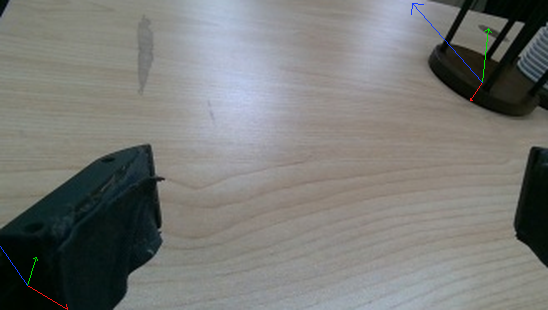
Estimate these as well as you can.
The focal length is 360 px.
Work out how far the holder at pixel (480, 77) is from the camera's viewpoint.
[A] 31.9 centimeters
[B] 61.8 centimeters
[A]
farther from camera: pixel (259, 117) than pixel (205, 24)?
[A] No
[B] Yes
[A]
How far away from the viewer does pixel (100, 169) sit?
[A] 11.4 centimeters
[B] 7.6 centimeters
[B]
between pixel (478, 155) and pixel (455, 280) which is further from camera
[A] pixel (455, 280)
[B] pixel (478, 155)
[B]
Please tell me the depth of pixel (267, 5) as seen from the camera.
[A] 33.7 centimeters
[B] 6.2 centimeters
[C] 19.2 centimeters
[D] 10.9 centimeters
[A]
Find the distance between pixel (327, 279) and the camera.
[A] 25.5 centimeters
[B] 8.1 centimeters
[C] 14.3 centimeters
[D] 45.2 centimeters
[C]
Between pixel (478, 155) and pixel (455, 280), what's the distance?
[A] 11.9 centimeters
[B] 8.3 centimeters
[A]
